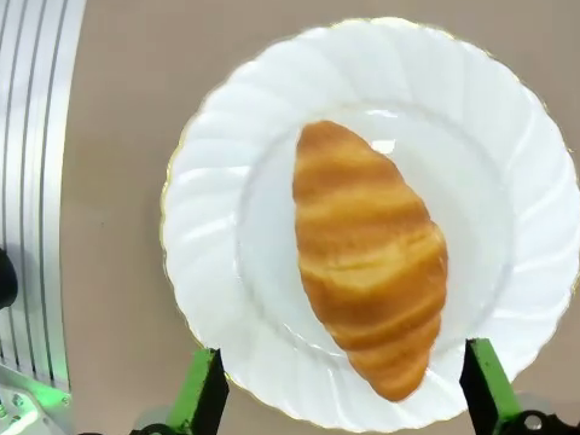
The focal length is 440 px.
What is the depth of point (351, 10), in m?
0.198
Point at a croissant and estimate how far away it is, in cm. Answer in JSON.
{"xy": [369, 251], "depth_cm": 18.1}
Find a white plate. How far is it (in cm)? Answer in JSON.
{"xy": [503, 152], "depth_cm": 20.0}
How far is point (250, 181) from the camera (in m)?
0.215
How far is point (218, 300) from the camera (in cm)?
23.1
